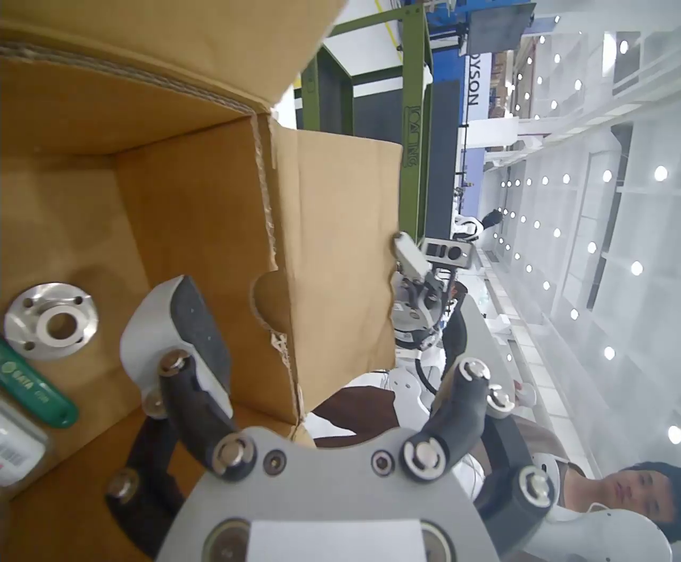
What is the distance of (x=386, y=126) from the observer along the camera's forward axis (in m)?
1.12

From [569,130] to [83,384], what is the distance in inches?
301.13

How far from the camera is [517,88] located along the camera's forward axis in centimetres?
592.0

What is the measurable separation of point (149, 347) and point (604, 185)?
726.7cm

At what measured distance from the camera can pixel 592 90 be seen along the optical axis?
4.20m

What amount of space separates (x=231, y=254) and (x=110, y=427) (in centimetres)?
17.9

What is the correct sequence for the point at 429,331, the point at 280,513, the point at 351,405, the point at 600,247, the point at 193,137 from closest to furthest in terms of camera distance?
the point at 280,513 → the point at 193,137 → the point at 429,331 → the point at 351,405 → the point at 600,247

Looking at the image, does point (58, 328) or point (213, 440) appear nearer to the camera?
point (213, 440)

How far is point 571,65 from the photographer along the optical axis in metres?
4.62

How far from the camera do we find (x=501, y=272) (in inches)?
274.04

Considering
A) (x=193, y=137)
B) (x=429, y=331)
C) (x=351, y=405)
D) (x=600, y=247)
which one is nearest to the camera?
(x=193, y=137)

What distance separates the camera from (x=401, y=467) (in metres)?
0.06

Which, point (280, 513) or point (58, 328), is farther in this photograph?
point (58, 328)

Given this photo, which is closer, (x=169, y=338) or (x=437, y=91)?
(x=169, y=338)

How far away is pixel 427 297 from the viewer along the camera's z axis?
27.3cm

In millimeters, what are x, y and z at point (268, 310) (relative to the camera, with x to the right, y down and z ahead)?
(-42, 18, 173)

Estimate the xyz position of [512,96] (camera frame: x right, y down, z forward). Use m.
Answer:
(4.557, -4.707, 5.966)

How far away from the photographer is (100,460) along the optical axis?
16.8 centimetres

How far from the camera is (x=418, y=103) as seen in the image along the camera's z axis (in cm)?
67.0

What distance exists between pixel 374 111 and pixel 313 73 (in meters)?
0.47

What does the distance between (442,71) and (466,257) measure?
16.723 feet

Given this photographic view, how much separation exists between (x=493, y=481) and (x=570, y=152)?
26.690 feet

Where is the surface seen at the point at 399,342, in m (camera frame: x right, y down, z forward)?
(0.087, 0.074, 0.322)
